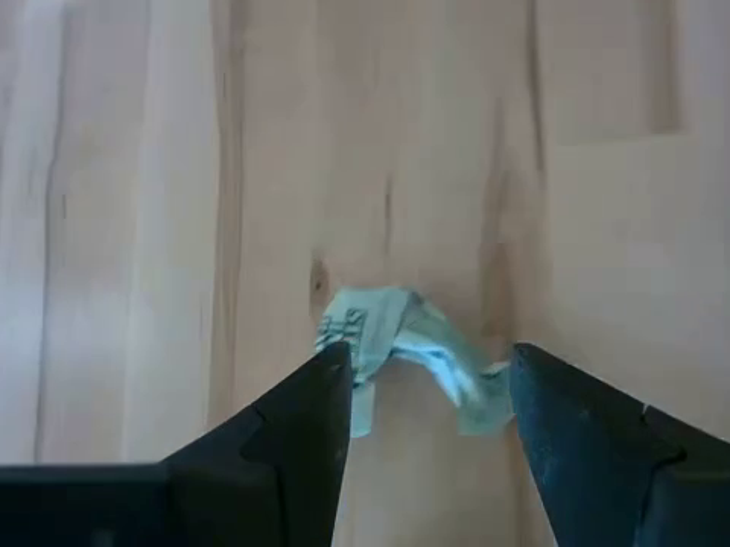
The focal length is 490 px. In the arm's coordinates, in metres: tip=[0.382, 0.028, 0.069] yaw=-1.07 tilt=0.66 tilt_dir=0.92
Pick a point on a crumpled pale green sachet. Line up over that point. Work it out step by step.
Crumpled pale green sachet: pixel (406, 353)
Where the gripper would land: (465, 373)
Error right in the image: about -0.021 m
Error up in the image: about 0.008 m
Image right, in the arm's axes = (cos(yaw), sin(yaw)) = (cos(-1.07), sin(-1.07)) = (0.480, -0.877)
Image up, in the arm's axes = (-sin(yaw), cos(yaw)) = (0.877, 0.480)
Move = error right * image right + error up * image up = -0.021 * (0.480, -0.877) + 0.008 * (0.877, 0.480) = (-0.003, 0.022) m
New position = tip + move = (0.382, 0.028) + (-0.003, 0.022) = (0.379, 0.050) m
Distance to move = sqrt((-0.003)^2 + 0.022^2) = 0.022 m
Lined up before the move (within 0.02 m)? 0.022 >= 0.02, so no
